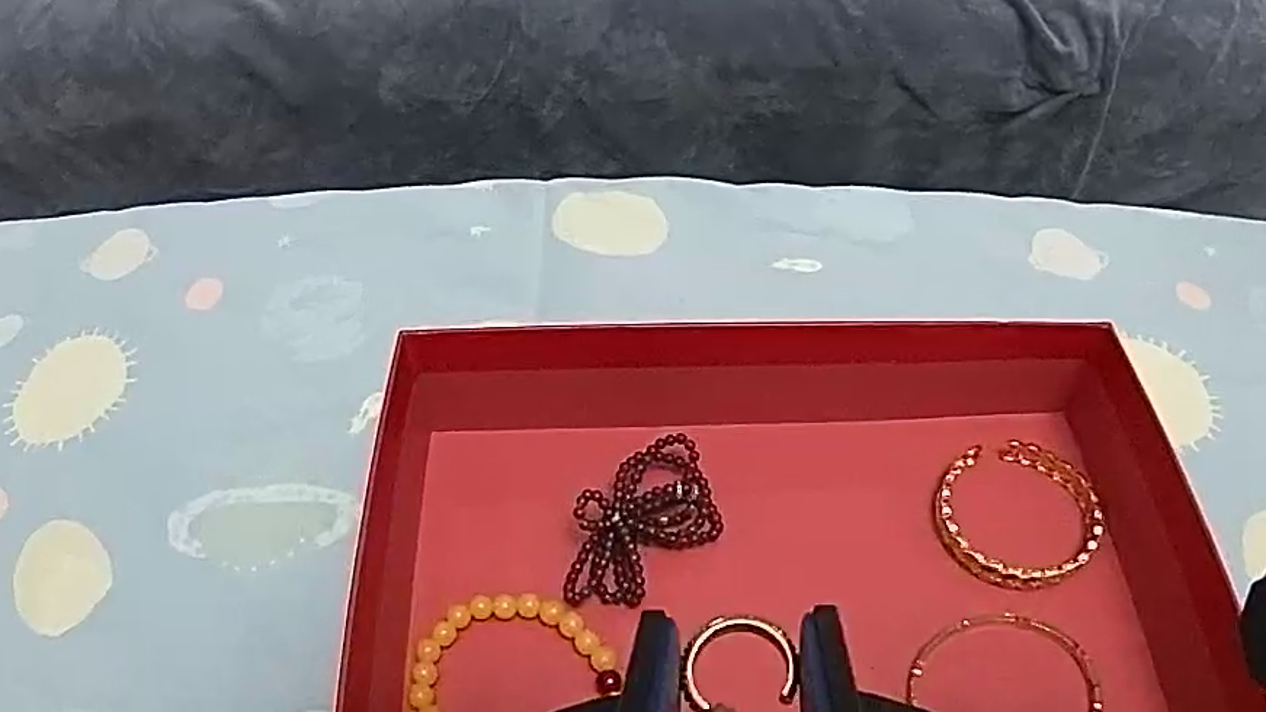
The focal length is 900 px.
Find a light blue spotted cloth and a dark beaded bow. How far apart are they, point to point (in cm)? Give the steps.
Light blue spotted cloth: at (92, 419), depth ~ 28.7 cm
Dark beaded bow: at (673, 510), depth ~ 28.2 cm
Gap in the image plane ~ 23.6 cm
Depth gap = 28.7 - 28.2 = 0.5 cm
Distance = sqrt(gap in the image plane**2 + depth gap**2) = sqrt(23.6**2 + 0.5**2) = 23.6 cm
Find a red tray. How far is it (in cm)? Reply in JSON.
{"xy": [826, 432], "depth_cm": 31.2}
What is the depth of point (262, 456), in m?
0.286
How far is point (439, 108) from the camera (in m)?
0.731
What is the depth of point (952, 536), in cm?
27.9
